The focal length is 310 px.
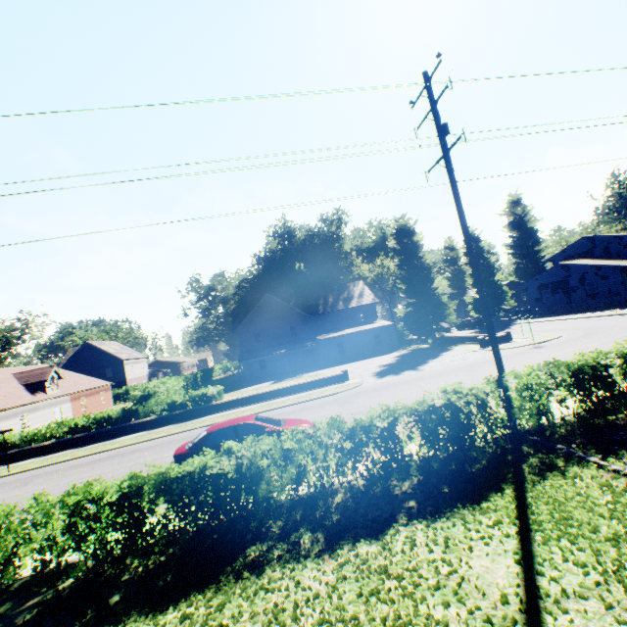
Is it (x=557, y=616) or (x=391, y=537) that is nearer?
(x=557, y=616)

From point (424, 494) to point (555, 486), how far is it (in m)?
2.55

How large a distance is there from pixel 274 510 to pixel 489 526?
4295 mm

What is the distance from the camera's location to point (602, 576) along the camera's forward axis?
4227 mm

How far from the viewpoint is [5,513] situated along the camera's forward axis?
6.50 metres

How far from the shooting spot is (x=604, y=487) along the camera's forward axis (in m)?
6.02

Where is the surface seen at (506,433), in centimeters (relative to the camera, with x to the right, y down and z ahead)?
(499, 309, 808)

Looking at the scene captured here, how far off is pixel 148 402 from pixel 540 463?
23.3 m

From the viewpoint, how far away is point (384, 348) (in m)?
40.5

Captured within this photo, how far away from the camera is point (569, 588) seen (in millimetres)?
4188

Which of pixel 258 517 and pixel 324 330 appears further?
pixel 324 330

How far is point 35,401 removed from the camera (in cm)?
3238

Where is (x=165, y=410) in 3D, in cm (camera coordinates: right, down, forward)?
(-1084, 712, 2289)

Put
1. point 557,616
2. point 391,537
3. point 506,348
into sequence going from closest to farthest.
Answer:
1. point 557,616
2. point 391,537
3. point 506,348

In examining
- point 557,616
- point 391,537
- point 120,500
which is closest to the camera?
point 557,616

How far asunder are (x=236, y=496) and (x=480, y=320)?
159ft

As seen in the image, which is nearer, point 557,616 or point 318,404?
point 557,616

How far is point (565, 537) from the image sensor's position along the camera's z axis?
4953 mm

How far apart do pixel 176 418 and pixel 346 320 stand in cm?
2796

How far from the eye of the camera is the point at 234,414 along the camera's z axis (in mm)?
20312

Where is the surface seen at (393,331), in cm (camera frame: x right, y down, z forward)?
(1041, 236, 4088)

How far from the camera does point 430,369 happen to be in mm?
21688

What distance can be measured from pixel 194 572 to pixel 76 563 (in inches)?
114
